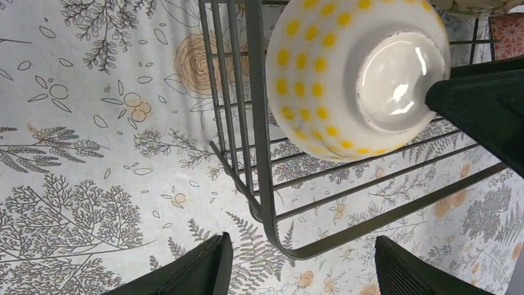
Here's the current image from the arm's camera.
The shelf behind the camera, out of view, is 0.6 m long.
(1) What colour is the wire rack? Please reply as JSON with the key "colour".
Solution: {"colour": "black"}
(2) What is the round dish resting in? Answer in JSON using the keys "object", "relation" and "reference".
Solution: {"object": "round dish", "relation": "in", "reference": "wire rack"}
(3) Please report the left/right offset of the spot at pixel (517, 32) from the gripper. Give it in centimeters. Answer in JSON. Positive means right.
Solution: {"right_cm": 18.6}
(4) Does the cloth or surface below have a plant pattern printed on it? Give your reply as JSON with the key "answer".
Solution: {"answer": "yes"}
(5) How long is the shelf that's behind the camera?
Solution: It is 0.6 m long.
